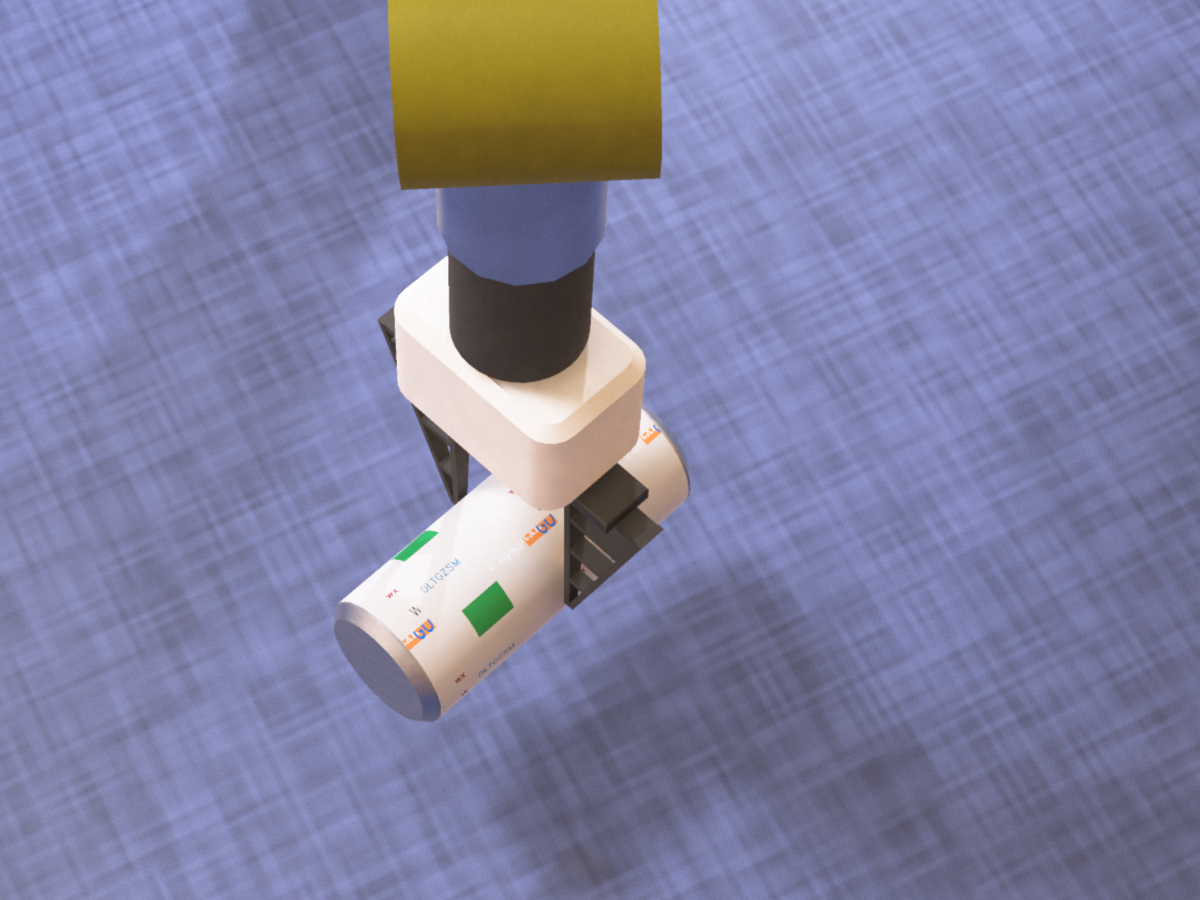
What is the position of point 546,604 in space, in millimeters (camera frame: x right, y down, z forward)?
(-19, 54, 984)

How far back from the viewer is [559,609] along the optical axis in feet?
3.26

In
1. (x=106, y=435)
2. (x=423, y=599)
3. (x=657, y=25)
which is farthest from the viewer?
(x=106, y=435)

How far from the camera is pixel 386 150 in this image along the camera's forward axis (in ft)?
3.95

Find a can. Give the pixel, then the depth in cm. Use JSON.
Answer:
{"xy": [479, 586], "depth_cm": 96.8}

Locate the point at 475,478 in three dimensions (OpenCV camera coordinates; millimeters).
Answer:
(-50, 11, 1133)

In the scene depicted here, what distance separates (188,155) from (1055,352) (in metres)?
0.38

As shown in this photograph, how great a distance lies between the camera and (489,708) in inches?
42.82

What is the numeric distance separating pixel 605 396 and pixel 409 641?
13.5cm

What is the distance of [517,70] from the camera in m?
0.74

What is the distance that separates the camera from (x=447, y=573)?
3.174ft

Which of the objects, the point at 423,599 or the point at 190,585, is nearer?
the point at 423,599

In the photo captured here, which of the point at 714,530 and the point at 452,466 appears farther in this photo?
the point at 714,530

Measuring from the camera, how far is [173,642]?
3.610 feet

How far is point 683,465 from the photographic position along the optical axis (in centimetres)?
100.8

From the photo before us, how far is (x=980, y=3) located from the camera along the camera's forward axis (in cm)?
123.8

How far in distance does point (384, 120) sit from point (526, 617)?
31.3cm

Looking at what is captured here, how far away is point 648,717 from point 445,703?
5.45 inches
